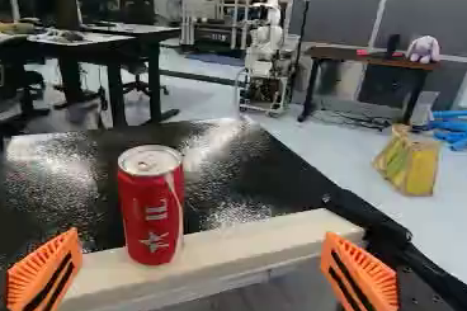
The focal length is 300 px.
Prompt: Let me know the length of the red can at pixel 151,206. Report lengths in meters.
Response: 0.111

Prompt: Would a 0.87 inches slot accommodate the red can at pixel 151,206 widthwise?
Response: no

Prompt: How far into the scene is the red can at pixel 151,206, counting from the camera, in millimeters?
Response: 253

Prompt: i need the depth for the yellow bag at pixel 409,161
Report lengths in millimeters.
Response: 1886

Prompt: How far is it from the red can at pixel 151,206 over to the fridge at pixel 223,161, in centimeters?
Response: 24.8

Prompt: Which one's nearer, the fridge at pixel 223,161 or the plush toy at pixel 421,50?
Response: fridge

